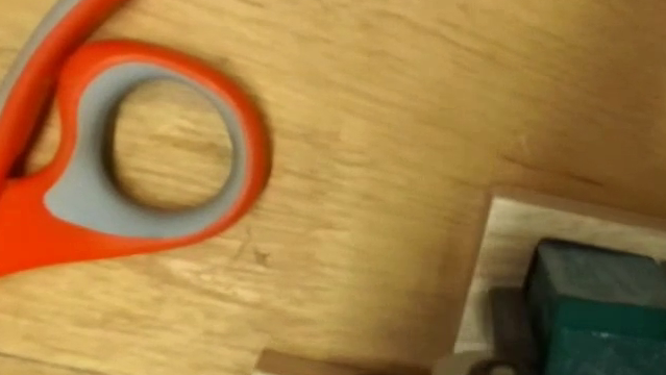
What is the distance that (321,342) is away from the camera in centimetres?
18.4

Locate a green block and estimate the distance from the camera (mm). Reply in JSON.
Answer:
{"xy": [615, 370], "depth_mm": 139}

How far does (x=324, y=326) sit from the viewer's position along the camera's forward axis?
18.3 cm

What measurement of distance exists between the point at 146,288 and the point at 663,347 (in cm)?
11.6

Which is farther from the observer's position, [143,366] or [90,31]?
[143,366]

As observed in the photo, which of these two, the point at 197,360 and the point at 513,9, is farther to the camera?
the point at 197,360

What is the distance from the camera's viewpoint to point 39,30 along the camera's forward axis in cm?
16.7

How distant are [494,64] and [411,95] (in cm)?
1.9

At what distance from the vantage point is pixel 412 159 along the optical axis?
17.0 centimetres

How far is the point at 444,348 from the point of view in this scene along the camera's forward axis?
18.1cm

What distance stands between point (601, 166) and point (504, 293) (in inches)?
1.44

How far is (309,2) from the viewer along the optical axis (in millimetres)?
164

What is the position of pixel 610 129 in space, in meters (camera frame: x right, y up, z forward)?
(0.061, 0.013, 0.163)

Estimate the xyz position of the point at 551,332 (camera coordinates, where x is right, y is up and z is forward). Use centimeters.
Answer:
(4.2, -2.8, 14.1)

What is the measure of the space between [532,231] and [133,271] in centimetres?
9.2

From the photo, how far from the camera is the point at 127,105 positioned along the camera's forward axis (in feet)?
0.576

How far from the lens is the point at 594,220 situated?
0.529 feet
